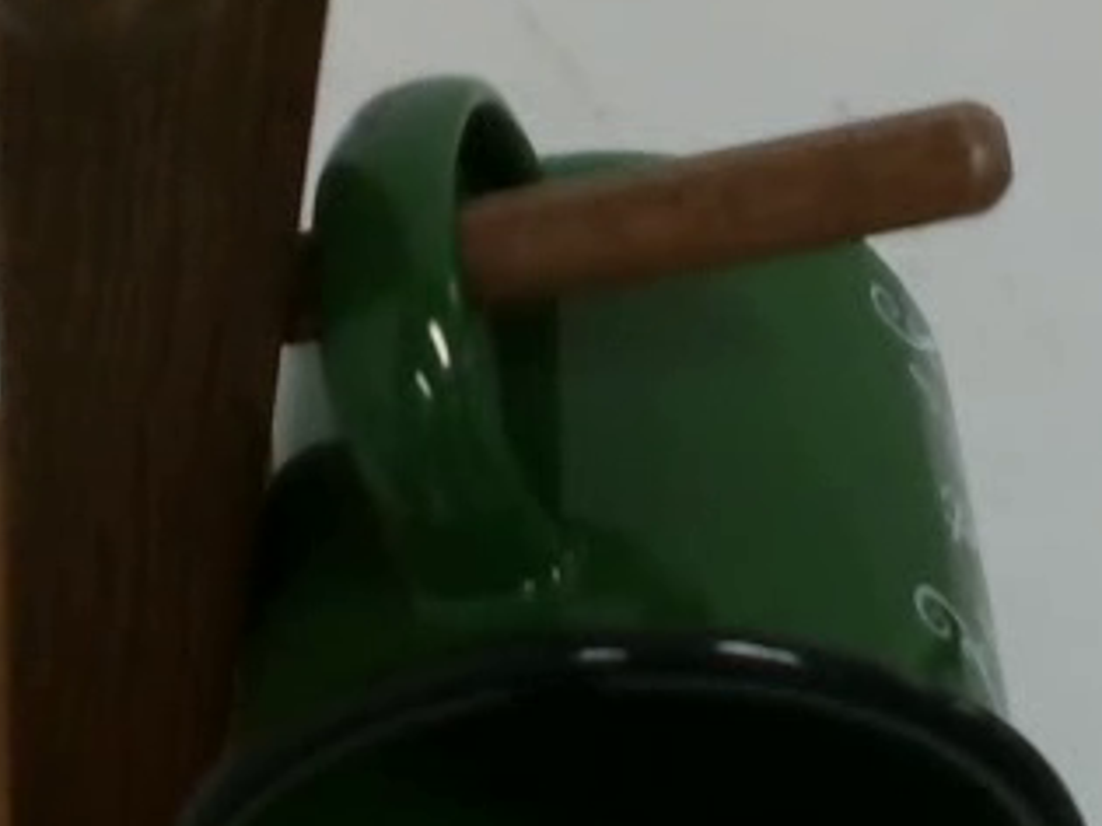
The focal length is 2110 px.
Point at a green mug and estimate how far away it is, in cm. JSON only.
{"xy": [617, 586], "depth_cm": 18.1}
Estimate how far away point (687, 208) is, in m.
0.173
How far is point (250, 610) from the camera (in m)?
0.213
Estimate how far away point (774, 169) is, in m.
0.171
